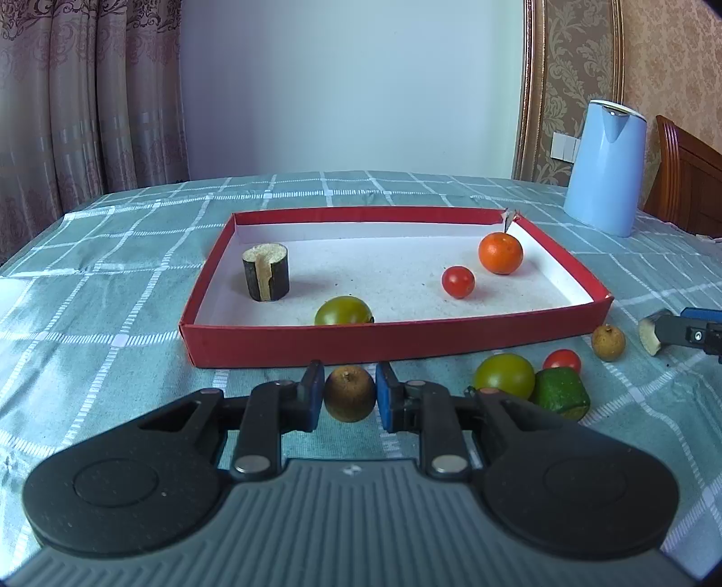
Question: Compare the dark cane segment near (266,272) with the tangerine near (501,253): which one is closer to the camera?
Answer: Pretty sure it's the dark cane segment.

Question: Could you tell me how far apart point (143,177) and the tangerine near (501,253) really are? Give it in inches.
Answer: Straight line: 46.4 inches.

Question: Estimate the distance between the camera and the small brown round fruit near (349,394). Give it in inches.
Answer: Its depth is about 5.0 inches.

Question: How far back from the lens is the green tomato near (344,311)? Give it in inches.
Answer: It's about 7.6 inches away.

